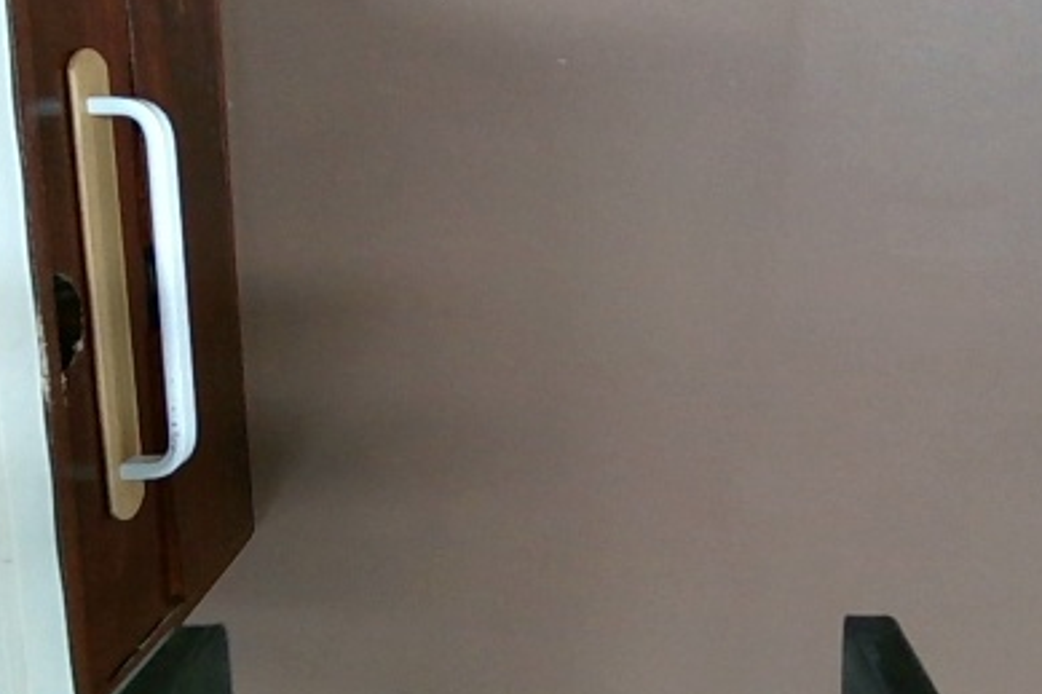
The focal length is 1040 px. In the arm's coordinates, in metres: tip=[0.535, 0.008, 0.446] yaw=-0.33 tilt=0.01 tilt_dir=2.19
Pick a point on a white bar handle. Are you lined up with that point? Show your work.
White bar handle: at (151, 119)
Spot straight below the gripper: (591, 225)
Gap right in the picture: about -0.192 m
Gap up in the picture: about 0.066 m
Picture right, in the arm's axes = (cos(yaw), sin(yaw)) = (cos(-0.33), sin(-0.33)) = (0.946, -0.324)
Picture up, in the arm's axes = (-sin(yaw), cos(yaw)) = (0.324, 0.946)
Move = gap right * picture right + gap up * picture up = -0.192 * (0.946, -0.324) + 0.066 * (0.324, 0.946) = (-0.160, 0.125) m
Target = tip + move = (0.535, 0.008) + (-0.160, 0.125) = (0.375, 0.133) m
Length of the move = sqrt((-0.160)^2 + 0.125^2) = 0.203 m
Lined up (within 0.02 m)? 0.203 >= 0.02, so no
